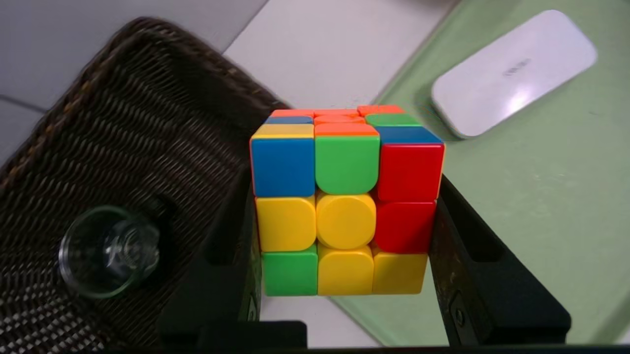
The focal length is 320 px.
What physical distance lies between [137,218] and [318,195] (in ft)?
0.729

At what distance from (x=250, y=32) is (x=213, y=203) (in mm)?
189

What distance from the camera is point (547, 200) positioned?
272 mm

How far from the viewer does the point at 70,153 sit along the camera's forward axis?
25.3cm

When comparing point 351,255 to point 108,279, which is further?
point 108,279

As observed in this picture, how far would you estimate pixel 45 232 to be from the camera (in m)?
0.279

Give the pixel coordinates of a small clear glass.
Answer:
(109, 250)

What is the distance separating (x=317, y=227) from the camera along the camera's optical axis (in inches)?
4.25

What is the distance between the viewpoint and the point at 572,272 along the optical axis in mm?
261

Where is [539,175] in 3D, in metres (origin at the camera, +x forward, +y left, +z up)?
(0.275, -0.197, 0.003)

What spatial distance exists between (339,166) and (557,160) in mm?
268

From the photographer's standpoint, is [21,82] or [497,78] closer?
[21,82]

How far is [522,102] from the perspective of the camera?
257 mm

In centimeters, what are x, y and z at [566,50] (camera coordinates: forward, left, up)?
(25.9, -20.9, 10.6)

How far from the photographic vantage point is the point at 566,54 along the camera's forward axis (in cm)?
25.9

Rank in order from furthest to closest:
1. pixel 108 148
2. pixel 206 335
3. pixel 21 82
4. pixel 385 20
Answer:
pixel 385 20
pixel 108 148
pixel 21 82
pixel 206 335

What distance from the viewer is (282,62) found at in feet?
1.091

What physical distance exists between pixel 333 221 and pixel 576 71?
0.276 metres
